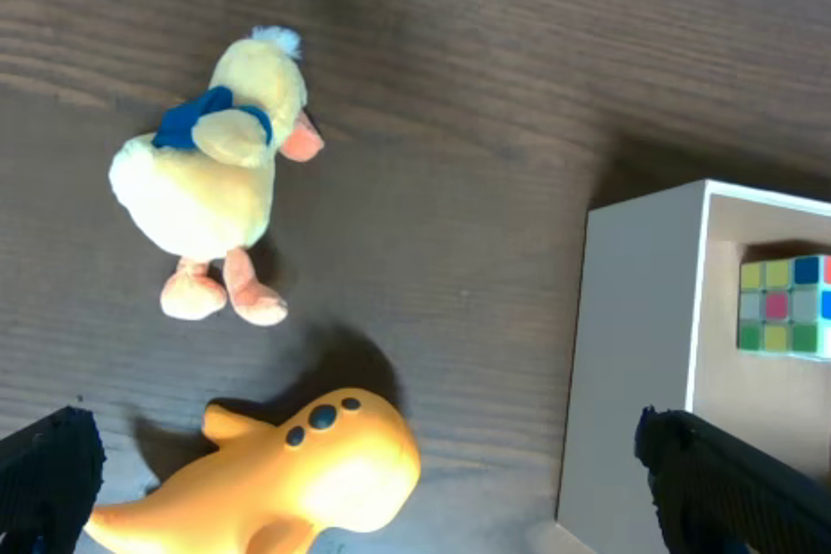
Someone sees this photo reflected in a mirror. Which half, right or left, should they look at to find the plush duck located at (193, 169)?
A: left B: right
B

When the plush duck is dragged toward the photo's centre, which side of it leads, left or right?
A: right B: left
A

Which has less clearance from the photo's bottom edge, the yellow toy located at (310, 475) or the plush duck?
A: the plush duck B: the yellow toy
B

